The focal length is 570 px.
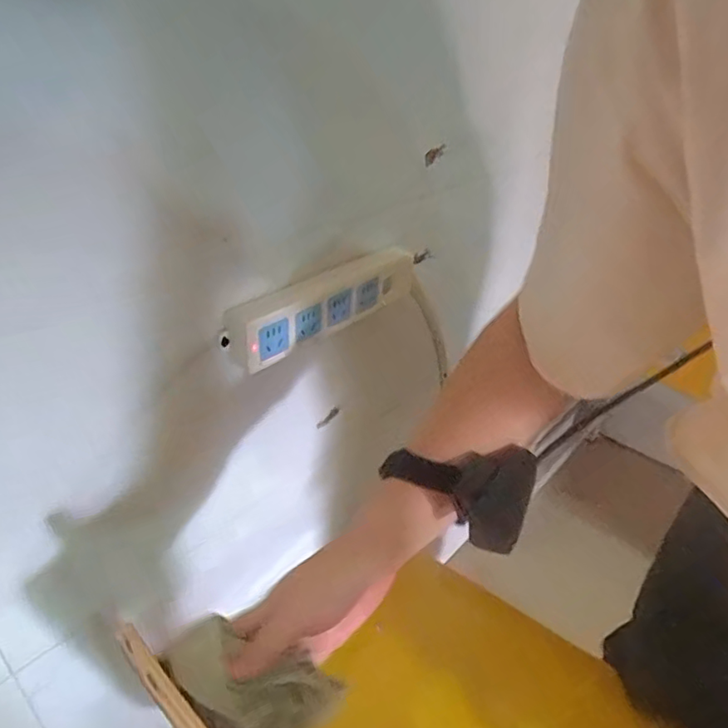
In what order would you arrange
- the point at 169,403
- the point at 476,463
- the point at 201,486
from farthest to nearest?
the point at 201,486, the point at 169,403, the point at 476,463

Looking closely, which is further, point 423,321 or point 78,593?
point 423,321

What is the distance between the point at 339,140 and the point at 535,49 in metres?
0.320

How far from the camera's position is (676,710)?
61.0 centimetres

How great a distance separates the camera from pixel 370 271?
594 mm

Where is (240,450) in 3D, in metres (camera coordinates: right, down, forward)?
(-0.128, 0.090, 0.590)

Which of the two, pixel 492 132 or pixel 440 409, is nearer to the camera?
pixel 440 409

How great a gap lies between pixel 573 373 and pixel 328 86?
0.953 ft

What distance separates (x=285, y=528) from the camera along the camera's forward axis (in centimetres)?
73.0

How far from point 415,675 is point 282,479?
28.1 cm

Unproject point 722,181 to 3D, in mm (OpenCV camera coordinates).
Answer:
(131, -66, 207)

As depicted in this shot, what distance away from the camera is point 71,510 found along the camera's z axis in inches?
18.27

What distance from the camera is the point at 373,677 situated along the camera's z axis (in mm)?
672

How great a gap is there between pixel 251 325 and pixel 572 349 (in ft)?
0.861

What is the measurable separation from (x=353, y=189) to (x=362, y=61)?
0.397 feet

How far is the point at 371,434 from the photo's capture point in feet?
2.604

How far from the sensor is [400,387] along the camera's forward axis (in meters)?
0.784

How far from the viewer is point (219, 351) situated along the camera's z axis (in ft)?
1.680

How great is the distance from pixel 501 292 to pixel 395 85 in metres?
0.381

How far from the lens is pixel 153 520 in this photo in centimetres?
54.0

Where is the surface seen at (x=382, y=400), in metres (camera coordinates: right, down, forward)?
(0.025, 0.050, 0.772)

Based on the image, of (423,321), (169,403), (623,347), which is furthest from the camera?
(423,321)

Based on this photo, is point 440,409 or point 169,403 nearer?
point 440,409
